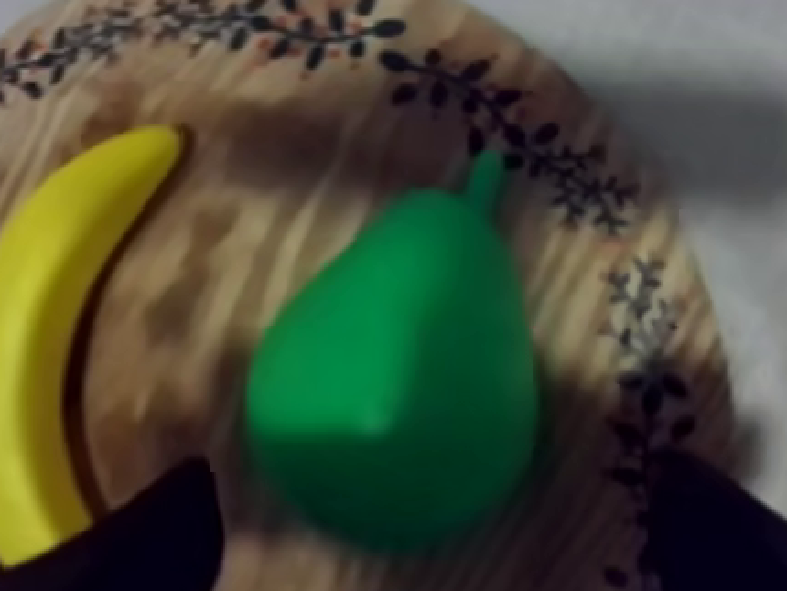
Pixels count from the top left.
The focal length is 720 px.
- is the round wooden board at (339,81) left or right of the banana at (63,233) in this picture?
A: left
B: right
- B
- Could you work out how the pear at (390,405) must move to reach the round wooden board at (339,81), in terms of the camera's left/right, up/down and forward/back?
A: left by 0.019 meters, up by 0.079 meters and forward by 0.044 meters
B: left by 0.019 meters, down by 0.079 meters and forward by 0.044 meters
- A
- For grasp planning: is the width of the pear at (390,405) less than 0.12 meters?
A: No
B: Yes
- B
